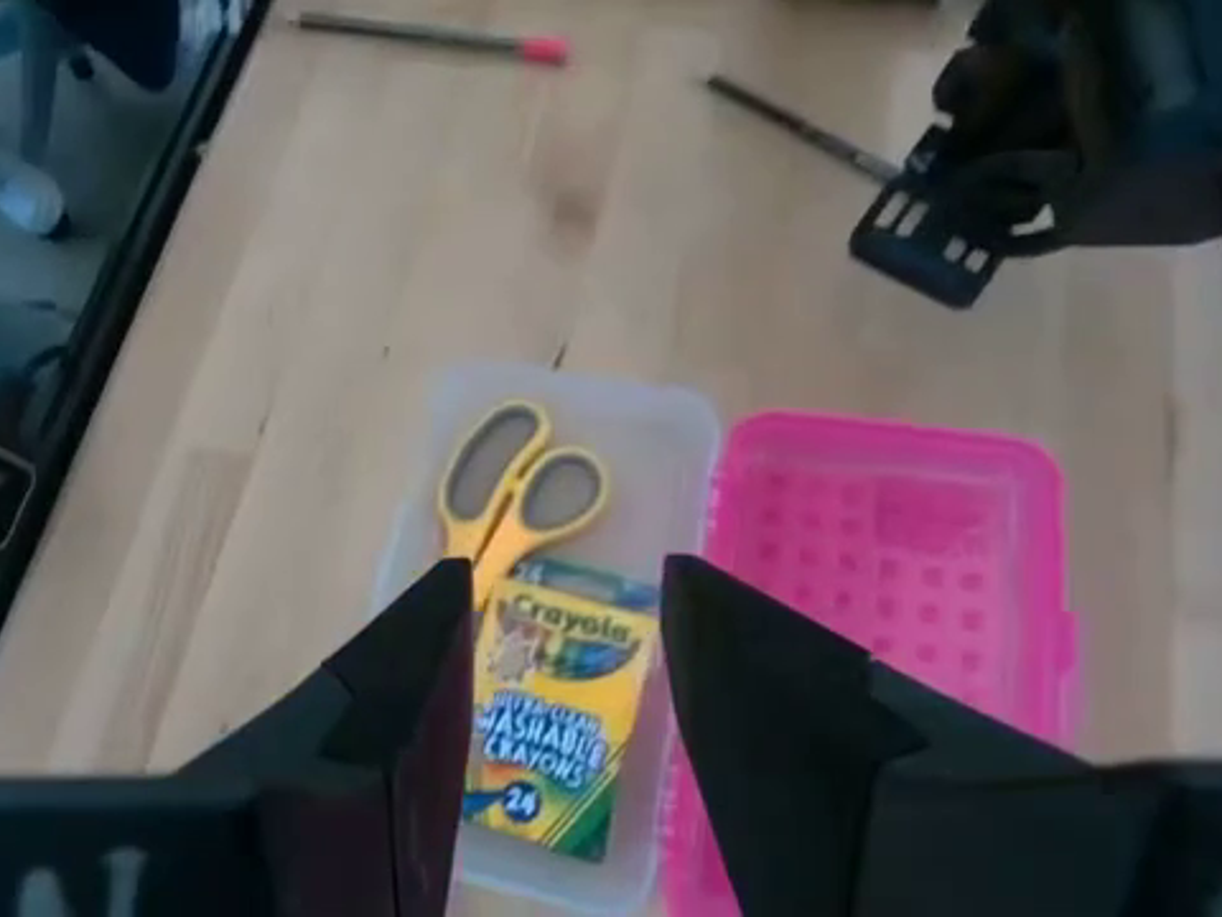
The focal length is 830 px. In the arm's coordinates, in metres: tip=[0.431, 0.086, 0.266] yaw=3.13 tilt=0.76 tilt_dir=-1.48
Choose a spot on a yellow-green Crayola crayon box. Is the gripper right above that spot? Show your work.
Yellow-green Crayola crayon box: pixel (568, 640)
Spot straight below the gripper: (590, 730)
Error right in the image ≈ -0.007 m
Error up in the image ≈ 0.035 m
Image right, in the arm's axes = (cos(yaw), sin(yaw)) = (cos(3.13), sin(3.13)) = (-1.000, 0.012)
Image up, in the arm's axes = (-sin(yaw), cos(yaw)) = (-0.012, -1.000)
Move = error right × image right + error up × image up = -0.007 × (-1.000, 0.012) + 0.035 × (-0.012, -1.000) = (0.007, -0.035) m
New position = tip + move = (0.431, 0.086) + (0.007, -0.035) = (0.438, 0.051) m
Distance to move = √(0.007² + (-0.035)²) = 0.036 m
Lined up (within 0.02 m)? 0.036 ≥ 0.02, so no
